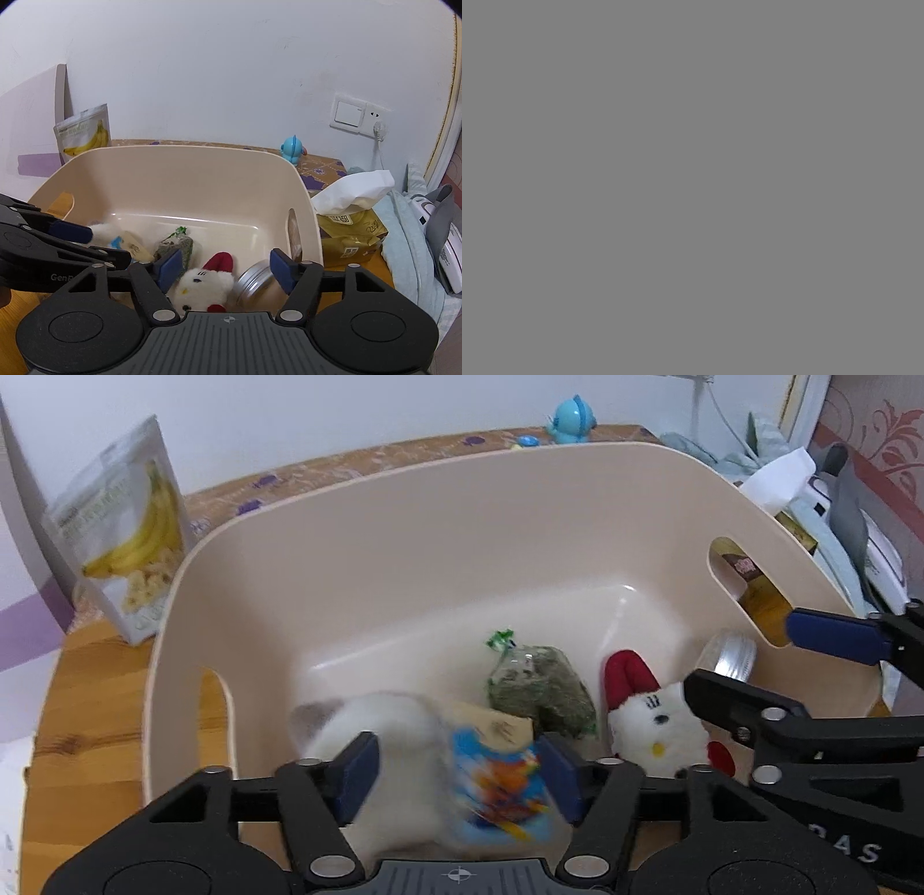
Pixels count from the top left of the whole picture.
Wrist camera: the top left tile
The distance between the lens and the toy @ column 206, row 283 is 19.1 centimeters.
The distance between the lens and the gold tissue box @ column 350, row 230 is 23.8 centimeters.
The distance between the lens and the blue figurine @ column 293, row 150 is 43.9 centimeters.
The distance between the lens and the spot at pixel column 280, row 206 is 26.1 centimeters.
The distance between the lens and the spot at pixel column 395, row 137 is 44.9 centimeters.
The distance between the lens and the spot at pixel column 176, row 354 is 4.2 centimeters.
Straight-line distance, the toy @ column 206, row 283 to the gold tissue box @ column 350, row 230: 18.4 centimeters.
